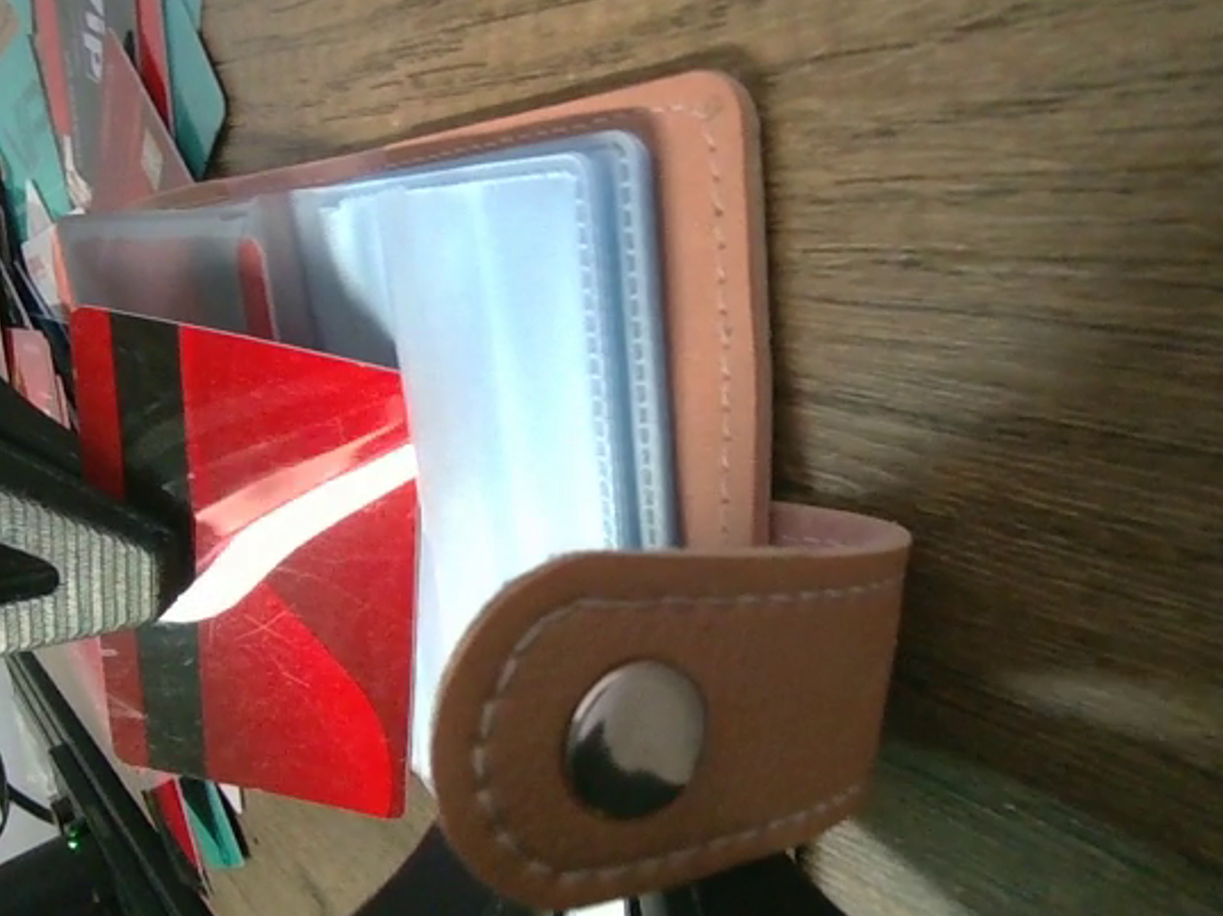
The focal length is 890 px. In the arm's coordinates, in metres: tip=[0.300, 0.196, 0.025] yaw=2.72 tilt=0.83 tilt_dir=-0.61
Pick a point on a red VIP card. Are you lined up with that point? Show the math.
Red VIP card: pixel (278, 687)
Spot straight below the gripper: (682, 695)
Offset right in the image ≈ -0.069 m
Offset up in the image ≈ -0.023 m
Image right, in the arm's axes = (cos(yaw), sin(yaw)) = (cos(2.72), sin(2.72)) = (-0.912, 0.409)
Image up, in the arm's axes = (-sin(yaw), cos(yaw)) = (-0.409, -0.912)
Move = offset right · image right + offset up · image up = -0.069 · (-0.912, 0.409) + (-0.023) · (-0.409, -0.912) = (0.072, -0.007) m
Goal = tip + move = (0.300, 0.196) + (0.072, -0.007) = (0.372, 0.189) m
Length of the move = √(0.072² + (-0.007)²) = 0.072 m
Lined up (within 0.02 m)? 0.072 ≥ 0.02, so no
